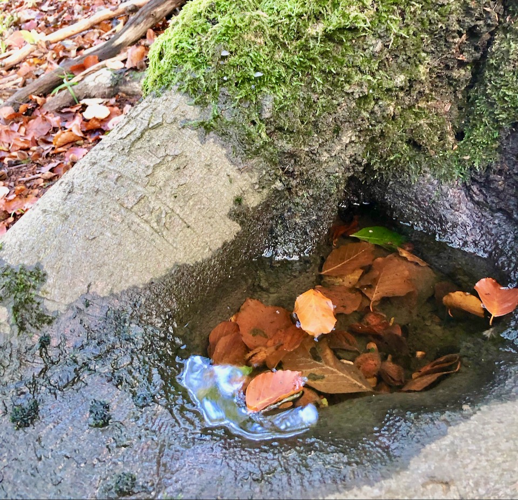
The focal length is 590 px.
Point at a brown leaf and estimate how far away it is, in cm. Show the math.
Position in the image: (326, 370)
Edge pixels: (288, 353), (370, 391)
Size in the image = sqrt((370 - 288)^2 + (391 - 353)^2) = 90 px
True size: about 8.5 cm
Distance from the camera = focal length * true size / size in the image = 590 * 8.5 / 90 = 55.7 cm
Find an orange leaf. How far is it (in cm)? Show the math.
Position in the image: (272, 388)
Edge pixels: (246, 399), (301, 376)
Size in the image = sqrt((301 - 246)^2 + (399 - 376)^2) = 60 px
True size: about 5.4 cm
Distance from the camera = focal length * true size / size in the image = 590 * 5.4 / 60 = 53.1 cm
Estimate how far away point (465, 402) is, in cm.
47.5
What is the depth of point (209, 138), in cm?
57.6
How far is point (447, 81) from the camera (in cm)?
64.3
